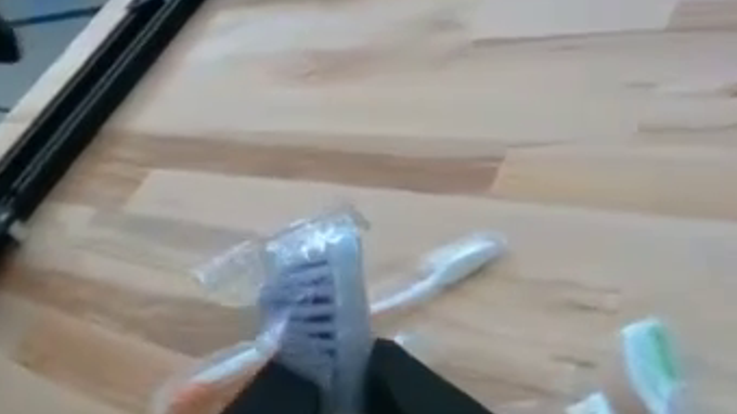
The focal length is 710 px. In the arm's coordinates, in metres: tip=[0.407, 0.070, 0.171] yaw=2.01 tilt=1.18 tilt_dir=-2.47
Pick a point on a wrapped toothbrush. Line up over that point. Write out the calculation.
Wrapped toothbrush: pixel (317, 298)
Spot straight below the gripper: (341, 369)
Gap right in the image: about 0.004 m
Gap up in the image: about -0.001 m
Image right, in the arm's axes = (cos(yaw), sin(yaw)) = (cos(2.01), sin(2.01)) = (-0.425, 0.905)
Image up, in the arm's axes = (-sin(yaw), cos(yaw)) = (-0.905, -0.425)
Move = gap right * image right + gap up * image up = 0.004 * (-0.425, 0.905) + (-0.001) * (-0.905, -0.425) = (-0.001, 0.004) m
Target = tip + move = (0.407, 0.070) + (-0.001, 0.004) = (0.406, 0.074) m
Distance to move = sqrt((-0.001)^2 + 0.004^2) = 0.004 m
Lined up already (within 0.02 m)? 0.004 < 0.02, so yes
